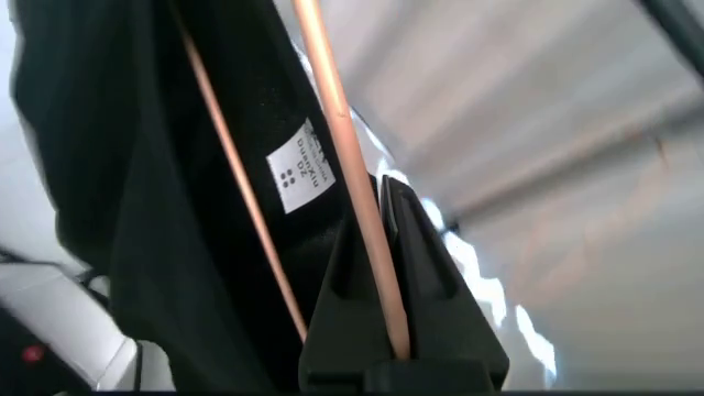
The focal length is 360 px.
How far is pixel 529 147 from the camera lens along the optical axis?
3.858 feet

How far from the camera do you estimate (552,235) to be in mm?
1300

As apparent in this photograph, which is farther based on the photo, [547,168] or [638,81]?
[547,168]

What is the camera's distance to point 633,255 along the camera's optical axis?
1144 mm

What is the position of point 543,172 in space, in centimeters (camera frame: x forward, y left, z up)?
(119.5, -64.5, 9.9)

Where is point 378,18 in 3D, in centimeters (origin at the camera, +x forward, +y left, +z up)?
(125.3, -9.6, 64.8)

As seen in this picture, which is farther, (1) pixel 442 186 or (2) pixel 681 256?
(1) pixel 442 186

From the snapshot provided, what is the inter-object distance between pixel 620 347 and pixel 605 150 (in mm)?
837

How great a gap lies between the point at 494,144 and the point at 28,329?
1313mm

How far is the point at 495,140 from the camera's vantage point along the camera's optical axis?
1224 mm

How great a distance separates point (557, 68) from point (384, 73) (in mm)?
606

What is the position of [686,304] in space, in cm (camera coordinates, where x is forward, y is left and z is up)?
(112.0, -105.6, -32.2)

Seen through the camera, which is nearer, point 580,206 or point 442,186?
point 580,206

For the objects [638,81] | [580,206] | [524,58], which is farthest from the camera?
[580,206]

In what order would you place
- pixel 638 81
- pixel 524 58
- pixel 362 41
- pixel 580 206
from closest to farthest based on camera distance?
1. pixel 638 81
2. pixel 524 58
3. pixel 580 206
4. pixel 362 41

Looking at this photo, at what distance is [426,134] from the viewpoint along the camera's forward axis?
1421 mm

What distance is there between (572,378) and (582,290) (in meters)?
0.579

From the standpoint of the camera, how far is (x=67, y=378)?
2.183ft

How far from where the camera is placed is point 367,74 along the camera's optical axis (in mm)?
1424

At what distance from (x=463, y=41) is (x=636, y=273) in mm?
943

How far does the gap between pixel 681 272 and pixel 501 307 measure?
0.701 meters

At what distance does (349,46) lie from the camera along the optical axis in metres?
1.411

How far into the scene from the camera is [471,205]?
1.479 meters
